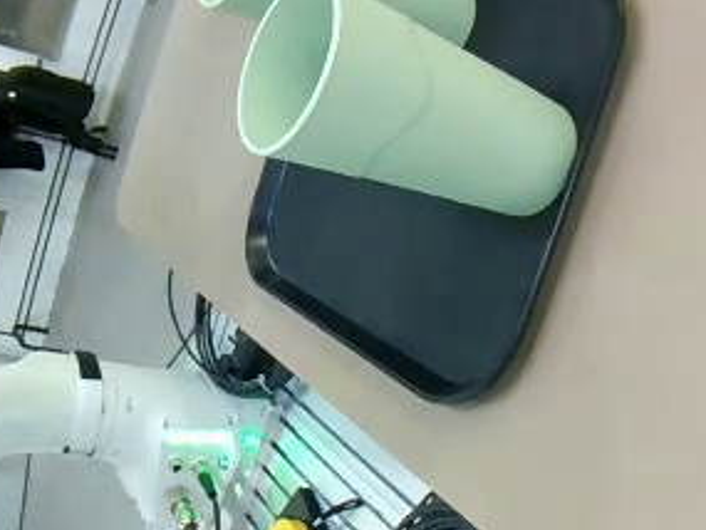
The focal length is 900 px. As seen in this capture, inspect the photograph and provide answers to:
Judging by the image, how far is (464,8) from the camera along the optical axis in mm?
521

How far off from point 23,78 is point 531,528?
2.948 meters

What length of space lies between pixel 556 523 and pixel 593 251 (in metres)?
0.135

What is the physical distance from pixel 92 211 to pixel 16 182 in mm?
323

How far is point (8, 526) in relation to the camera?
12.017ft

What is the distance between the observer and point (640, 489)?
1.260 ft

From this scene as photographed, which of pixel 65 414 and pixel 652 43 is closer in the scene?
pixel 652 43

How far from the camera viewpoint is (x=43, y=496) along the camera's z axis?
11.464 ft

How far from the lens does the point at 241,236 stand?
72.9cm

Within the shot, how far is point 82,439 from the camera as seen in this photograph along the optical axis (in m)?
0.831

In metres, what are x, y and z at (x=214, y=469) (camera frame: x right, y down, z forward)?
(-0.134, 0.197, 0.852)

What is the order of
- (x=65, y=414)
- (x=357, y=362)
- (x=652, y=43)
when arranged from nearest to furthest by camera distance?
(x=652, y=43) → (x=357, y=362) → (x=65, y=414)

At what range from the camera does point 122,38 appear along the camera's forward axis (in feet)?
10.599

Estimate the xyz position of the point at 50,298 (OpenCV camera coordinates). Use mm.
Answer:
(-1211, 120, 3490)

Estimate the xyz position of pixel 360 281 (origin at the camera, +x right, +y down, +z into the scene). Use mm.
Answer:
(5, 10, 585)

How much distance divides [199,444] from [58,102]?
2474mm

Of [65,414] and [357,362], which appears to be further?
[65,414]

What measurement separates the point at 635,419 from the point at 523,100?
0.519 feet

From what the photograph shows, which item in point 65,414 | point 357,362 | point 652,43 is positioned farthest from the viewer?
point 65,414

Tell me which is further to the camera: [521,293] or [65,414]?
[65,414]

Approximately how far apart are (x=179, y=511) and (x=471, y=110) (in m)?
0.596

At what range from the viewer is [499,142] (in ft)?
1.354

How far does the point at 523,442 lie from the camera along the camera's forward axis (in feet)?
1.481
